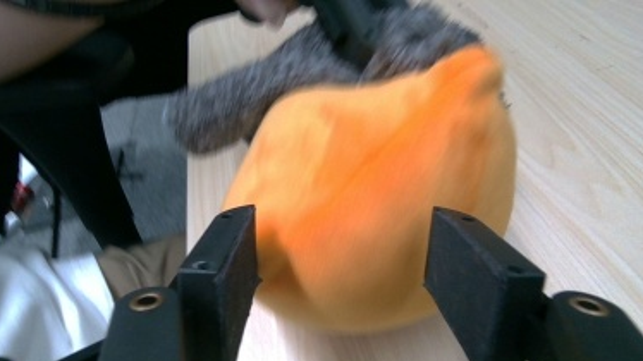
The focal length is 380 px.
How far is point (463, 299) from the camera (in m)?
0.082
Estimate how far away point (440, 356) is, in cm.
17.5
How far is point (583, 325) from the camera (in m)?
0.059
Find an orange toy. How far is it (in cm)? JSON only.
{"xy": [372, 198], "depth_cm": 12.0}
